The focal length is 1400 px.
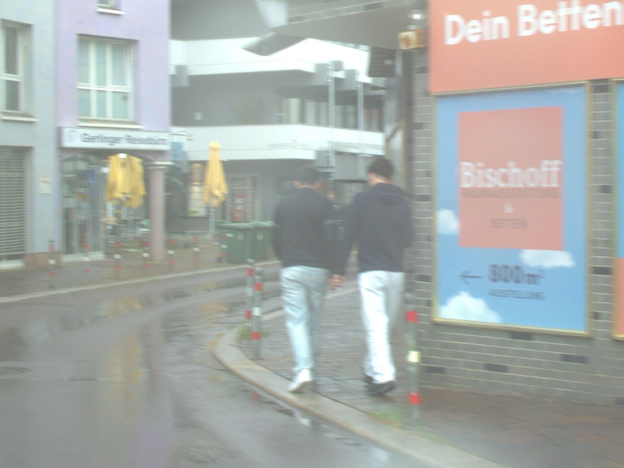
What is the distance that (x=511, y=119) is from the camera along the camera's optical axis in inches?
420

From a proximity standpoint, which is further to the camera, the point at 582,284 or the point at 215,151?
the point at 215,151

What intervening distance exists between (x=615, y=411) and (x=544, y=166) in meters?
1.89

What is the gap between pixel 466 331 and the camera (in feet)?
36.5

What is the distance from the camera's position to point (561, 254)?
10367 mm

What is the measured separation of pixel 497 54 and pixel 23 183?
2309cm

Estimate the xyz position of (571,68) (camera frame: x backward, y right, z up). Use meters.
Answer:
(-10.22, 1.90, 1.20)

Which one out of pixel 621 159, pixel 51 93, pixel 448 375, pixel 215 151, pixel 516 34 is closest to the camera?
pixel 621 159

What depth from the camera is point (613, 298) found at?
10008mm

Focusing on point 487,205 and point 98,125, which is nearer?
point 487,205

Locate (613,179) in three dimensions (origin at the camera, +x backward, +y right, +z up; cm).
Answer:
(-995, 215, 38)

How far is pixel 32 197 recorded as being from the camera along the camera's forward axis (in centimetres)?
3275

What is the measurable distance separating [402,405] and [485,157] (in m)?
2.36

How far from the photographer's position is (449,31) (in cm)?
1111

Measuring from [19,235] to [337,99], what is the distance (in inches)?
1267

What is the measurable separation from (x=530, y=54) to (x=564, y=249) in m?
1.49

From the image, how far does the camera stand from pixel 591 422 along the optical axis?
32.9 feet

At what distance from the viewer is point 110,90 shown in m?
35.4

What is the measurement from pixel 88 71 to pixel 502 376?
2525cm

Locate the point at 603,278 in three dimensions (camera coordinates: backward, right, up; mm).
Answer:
(-10041, 2096, -320)

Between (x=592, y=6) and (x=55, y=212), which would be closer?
(x=592, y=6)

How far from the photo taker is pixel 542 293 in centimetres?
1052

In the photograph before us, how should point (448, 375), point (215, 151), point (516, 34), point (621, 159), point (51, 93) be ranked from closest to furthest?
point (621, 159) < point (516, 34) < point (448, 375) < point (51, 93) < point (215, 151)
